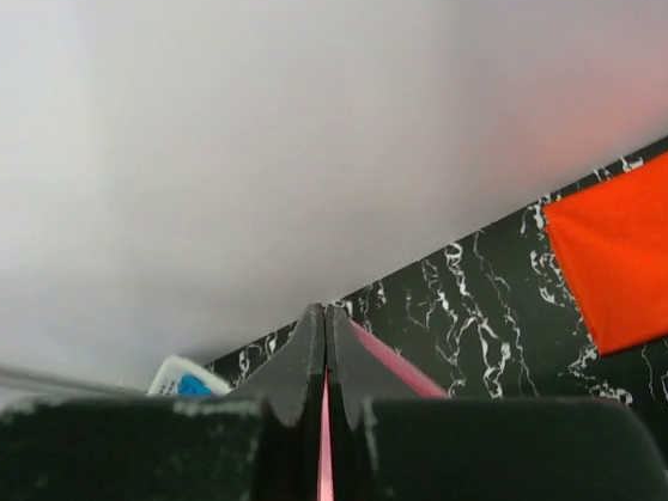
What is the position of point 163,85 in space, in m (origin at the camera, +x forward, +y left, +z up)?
(0.428, 0.157, 0.152)

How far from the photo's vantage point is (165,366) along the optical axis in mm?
870

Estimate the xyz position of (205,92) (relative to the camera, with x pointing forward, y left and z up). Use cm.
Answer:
(44.3, 12.2, 14.9)

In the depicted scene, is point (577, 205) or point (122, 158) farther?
point (577, 205)

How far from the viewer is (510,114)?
52.5 cm

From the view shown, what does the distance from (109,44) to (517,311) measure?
550mm

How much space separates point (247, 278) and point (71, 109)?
0.353 meters

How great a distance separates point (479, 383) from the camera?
613 millimetres

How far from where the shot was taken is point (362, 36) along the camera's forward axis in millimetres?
421

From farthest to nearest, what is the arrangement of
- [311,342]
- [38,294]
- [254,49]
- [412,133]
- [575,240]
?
[38,294] → [575,240] → [412,133] → [254,49] → [311,342]

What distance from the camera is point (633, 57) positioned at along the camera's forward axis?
0.486 m

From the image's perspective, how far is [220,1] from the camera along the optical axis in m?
0.378

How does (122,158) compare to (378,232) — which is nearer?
(122,158)

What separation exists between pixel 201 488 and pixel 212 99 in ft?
1.517

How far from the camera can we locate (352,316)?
78.5 centimetres

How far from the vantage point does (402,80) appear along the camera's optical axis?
0.466m

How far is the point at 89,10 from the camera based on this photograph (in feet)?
1.199

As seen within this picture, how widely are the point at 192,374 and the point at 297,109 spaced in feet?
1.879

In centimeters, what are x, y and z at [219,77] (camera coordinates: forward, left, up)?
(43.2, 10.6, 16.0)

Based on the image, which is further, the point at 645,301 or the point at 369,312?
the point at 369,312

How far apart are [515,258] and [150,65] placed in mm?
509

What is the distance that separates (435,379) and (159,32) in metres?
0.532

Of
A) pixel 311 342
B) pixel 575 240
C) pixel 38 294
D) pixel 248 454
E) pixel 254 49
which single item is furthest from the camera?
pixel 38 294
